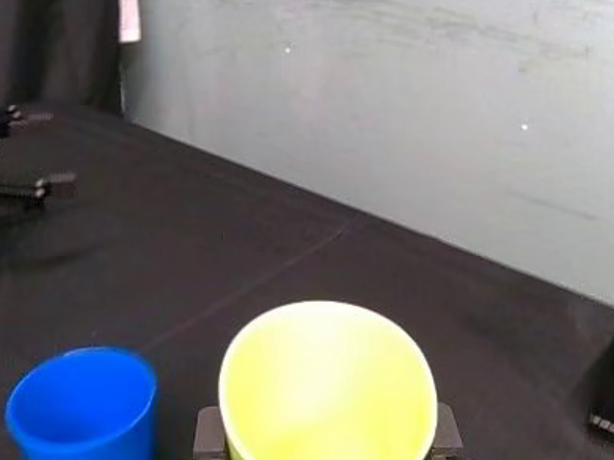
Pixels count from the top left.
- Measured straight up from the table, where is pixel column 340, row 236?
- Its height is 0.0 inches.
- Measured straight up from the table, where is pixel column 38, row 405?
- Its height is 2.6 inches.
